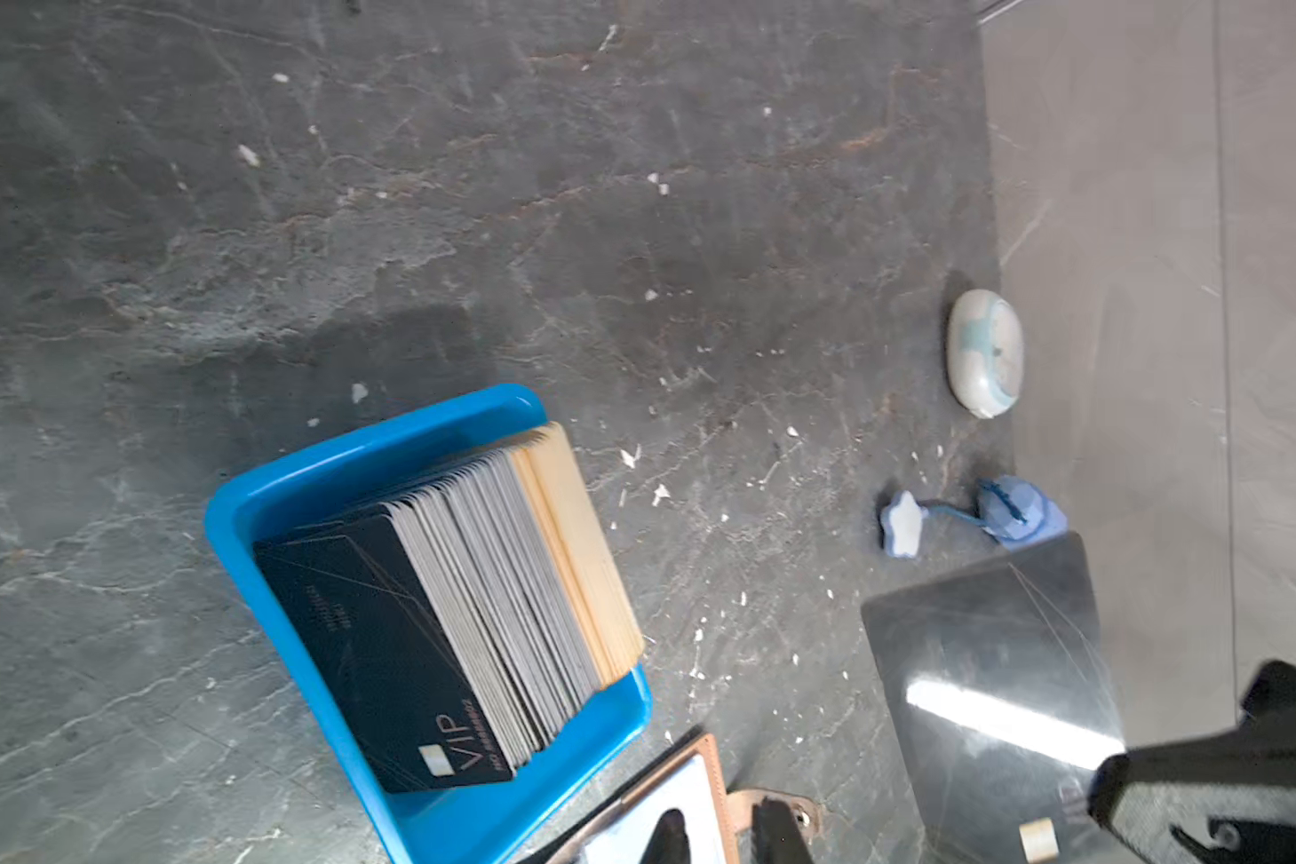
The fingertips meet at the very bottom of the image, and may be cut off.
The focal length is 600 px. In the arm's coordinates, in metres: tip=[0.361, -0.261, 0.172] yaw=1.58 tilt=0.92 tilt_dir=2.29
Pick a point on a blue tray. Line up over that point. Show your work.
Blue tray: at (452, 837)
Where the gripper would land: (438, 712)
Gap right in the picture ≈ 0.013 m
Gap up in the picture ≈ -0.043 m
Picture right, in the arm's axes = (cos(yaw), sin(yaw)) = (cos(1.58), sin(1.58)) = (-0.009, 1.000)
Picture up, in the arm's axes = (-sin(yaw), cos(yaw)) = (-1.000, -0.009)
Move = gap right * picture right + gap up * picture up = 0.013 * (-0.009, 1.000) + (-0.043) * (-1.000, -0.009) = (0.043, 0.013) m
Target = tip + move = (0.361, -0.261) + (0.043, 0.013) = (0.404, -0.248) m
Distance to move = sqrt(0.043^2 + 0.013^2) = 0.045 m
Lined up to begin with (within 0.02 m)? 0.045 >= 0.02, so no
